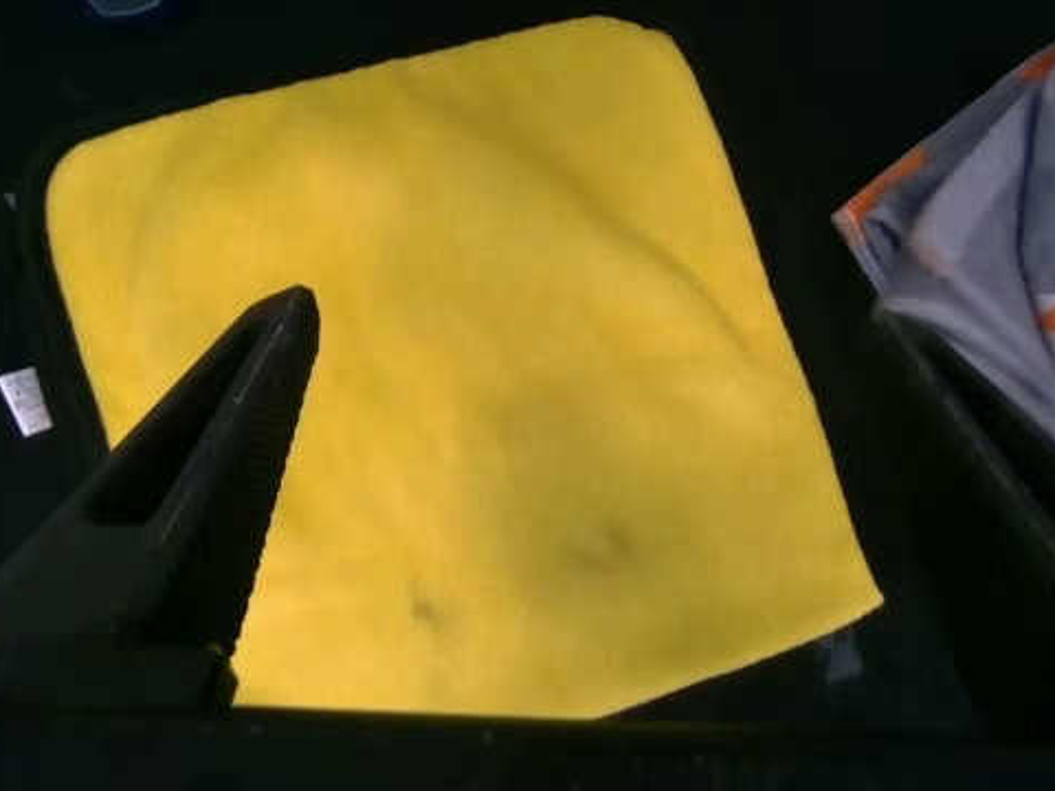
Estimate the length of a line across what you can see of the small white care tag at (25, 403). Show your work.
Actual size ≈ 2.5 cm
Opposite edges: (15, 372), (35, 435)
Size in the image = √((35 − 15)² + (435 − 372)²) = 66 px
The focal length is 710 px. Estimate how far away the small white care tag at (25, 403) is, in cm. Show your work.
Depth = focal length × actual size ÷ size in the image = 710 × 2.5 ÷ 66 = 26.9 cm
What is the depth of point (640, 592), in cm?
27.9
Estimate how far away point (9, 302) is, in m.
0.27
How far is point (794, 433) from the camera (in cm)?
28.0
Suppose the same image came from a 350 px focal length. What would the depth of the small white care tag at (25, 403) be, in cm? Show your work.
Depth = focal length × actual size ÷ size in the image = 350 × 2.5 ÷ 66 = 13.3 cm
